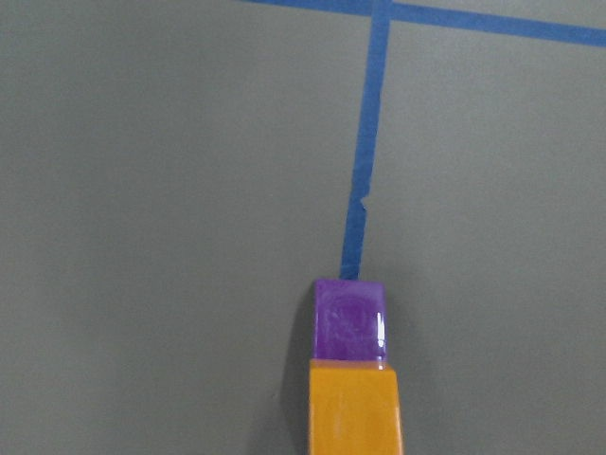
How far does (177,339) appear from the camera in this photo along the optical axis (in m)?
0.213

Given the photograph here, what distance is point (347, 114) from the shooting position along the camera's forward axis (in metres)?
0.225

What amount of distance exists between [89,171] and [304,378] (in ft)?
0.490

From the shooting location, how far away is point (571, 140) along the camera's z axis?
0.737 feet

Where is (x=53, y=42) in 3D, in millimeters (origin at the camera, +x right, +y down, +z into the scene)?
(-132, -97, 231)

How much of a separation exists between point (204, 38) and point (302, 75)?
0.181 ft

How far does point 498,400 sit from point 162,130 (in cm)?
21.4

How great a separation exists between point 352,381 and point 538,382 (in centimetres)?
11.0

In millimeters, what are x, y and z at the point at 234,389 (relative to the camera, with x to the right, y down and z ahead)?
(-33, 79, 210)

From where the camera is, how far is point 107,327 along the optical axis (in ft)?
0.700

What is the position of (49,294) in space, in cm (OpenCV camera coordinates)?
(-12.5, 3.4, 21.5)

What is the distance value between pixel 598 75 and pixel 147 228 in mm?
247

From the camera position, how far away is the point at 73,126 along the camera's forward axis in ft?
0.737

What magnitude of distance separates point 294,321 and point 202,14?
0.167 metres

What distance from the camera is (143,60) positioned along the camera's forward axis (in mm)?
228

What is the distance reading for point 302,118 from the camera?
0.225 meters

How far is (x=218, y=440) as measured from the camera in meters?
0.207

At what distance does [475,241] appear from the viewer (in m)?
0.219
